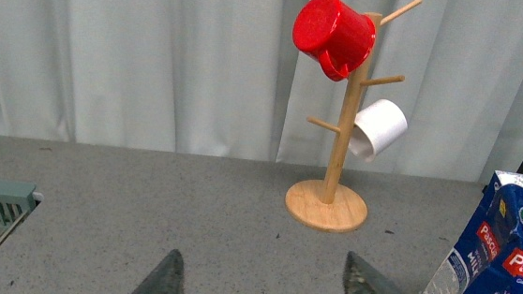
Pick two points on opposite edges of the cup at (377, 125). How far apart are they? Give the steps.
Physical size ≈ 8.8 cm
Opposite edges: (350, 149), (398, 108)
Size in the image = √((398 - 350)² + (149 - 108)²) = 63 px
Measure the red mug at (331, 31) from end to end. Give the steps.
Physical size ≈ 9.1 cm
Opposite edges: (305, 6), (362, 61)
Size in the image = √((362 - 305)² + (61 - 6)²) = 79 px
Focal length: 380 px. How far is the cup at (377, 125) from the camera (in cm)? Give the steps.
Distance = focal length · physical size / size in the image = 380 · 8.8 / 63 = 53.1 cm
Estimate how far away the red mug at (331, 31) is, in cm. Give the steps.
Distance = focal length · physical size / size in the image = 380 · 9.1 / 79 = 43.8 cm
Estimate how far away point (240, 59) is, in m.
0.624
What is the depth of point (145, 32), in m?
0.616
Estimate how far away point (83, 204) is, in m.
0.577
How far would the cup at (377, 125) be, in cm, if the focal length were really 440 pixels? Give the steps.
Distance = focal length · physical size / size in the image = 440 · 8.8 / 63 = 61.5 cm
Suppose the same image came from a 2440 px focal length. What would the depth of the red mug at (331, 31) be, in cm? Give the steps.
Distance = focal length · physical size / size in the image = 2440 · 9.1 / 79 = 281.1 cm
